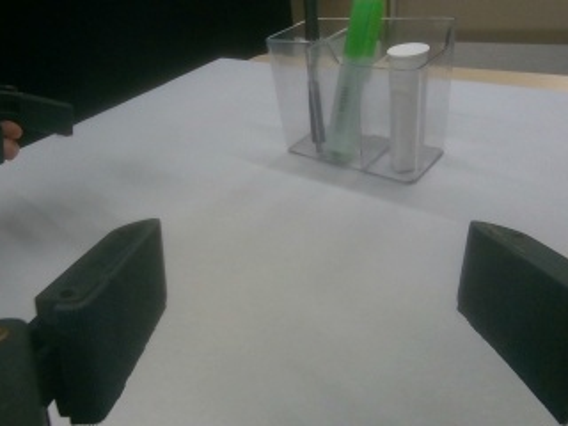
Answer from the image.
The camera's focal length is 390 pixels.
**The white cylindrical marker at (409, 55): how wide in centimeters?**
2.1 centimetres

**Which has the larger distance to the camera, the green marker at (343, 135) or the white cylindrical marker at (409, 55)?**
the green marker

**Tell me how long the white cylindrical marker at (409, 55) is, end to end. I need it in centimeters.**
8.7 centimetres

